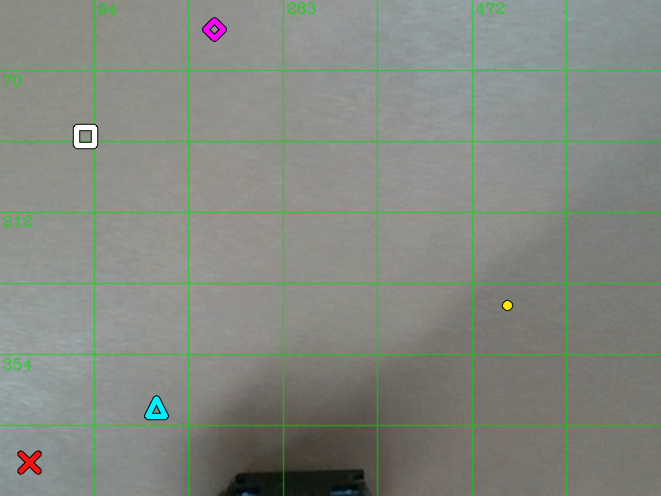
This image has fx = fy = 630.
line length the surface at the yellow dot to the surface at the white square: 109 millimeters
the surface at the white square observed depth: 151 millimeters
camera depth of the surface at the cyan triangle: 152 millimeters
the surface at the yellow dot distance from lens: 155 millimeters
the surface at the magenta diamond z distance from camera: 151 millimeters
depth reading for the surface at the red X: 152 millimeters
